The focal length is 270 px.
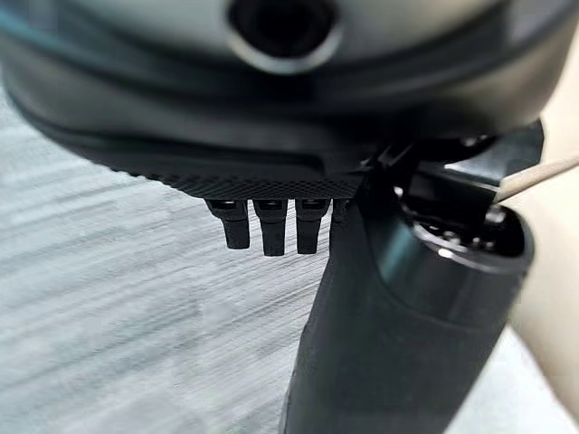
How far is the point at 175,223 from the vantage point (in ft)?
2.183

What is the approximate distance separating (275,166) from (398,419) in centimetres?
6.8

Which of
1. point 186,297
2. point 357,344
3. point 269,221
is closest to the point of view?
point 357,344

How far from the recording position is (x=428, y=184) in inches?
2.16

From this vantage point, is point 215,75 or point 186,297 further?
point 186,297

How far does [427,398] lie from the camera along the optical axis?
0.201 feet

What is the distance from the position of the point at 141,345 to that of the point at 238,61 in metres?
0.669

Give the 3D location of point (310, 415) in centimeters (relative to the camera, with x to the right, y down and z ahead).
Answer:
(0.3, 6.2, 9.1)

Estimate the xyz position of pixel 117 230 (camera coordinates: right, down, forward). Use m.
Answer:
(-0.434, 0.006, 0.643)

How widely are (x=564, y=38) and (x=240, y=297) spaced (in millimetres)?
630

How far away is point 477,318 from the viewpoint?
0.050 m

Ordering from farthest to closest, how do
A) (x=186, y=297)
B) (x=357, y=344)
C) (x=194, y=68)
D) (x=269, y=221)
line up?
(x=186, y=297) → (x=269, y=221) → (x=357, y=344) → (x=194, y=68)

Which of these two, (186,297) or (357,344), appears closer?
(357,344)

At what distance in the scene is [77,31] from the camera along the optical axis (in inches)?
1.51

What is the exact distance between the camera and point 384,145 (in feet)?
0.178

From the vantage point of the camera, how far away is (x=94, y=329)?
1.846 ft

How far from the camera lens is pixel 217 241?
661 millimetres

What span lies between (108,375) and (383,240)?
68.7cm

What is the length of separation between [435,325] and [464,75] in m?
0.045

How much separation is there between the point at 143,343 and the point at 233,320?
184 mm

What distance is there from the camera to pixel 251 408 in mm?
548

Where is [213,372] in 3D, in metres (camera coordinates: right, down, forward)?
(-0.184, 0.298, 0.563)

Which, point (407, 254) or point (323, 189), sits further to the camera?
point (323, 189)
